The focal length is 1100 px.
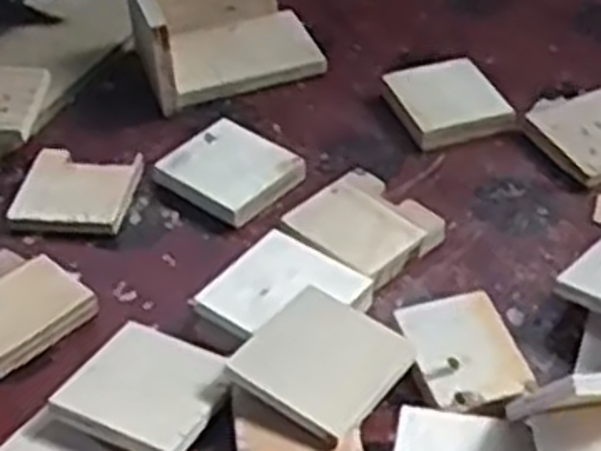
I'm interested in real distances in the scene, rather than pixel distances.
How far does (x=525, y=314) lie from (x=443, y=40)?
0.342m

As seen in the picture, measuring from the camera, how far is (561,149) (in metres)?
0.871

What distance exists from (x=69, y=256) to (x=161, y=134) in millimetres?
146

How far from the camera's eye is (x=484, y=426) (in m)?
0.666

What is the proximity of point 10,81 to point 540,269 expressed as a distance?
1.518 feet

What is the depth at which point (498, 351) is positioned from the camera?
2.325ft

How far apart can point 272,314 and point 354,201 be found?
12.8 cm

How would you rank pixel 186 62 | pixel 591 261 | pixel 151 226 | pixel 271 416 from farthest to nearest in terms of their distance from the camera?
pixel 186 62 → pixel 151 226 → pixel 591 261 → pixel 271 416

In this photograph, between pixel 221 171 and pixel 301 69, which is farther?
pixel 301 69

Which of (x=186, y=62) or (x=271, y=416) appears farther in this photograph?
(x=186, y=62)

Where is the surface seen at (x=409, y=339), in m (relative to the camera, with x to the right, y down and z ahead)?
(0.070, 0.073, 0.713)

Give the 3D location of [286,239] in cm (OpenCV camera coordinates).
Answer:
(-1.0, 1.0, 77.3)

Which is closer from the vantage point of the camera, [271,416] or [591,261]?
[271,416]

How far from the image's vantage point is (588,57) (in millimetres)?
991

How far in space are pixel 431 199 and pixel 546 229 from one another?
89 millimetres

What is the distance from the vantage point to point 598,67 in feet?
3.198

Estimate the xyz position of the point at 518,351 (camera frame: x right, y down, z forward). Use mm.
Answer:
(140, 81, 712)

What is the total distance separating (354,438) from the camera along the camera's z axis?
2.169ft

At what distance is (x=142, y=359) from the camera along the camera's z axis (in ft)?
2.299

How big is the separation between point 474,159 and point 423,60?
5.48 inches

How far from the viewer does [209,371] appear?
0.693 metres

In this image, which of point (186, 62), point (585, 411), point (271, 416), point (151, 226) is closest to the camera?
point (585, 411)

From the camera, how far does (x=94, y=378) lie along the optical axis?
69.8 centimetres
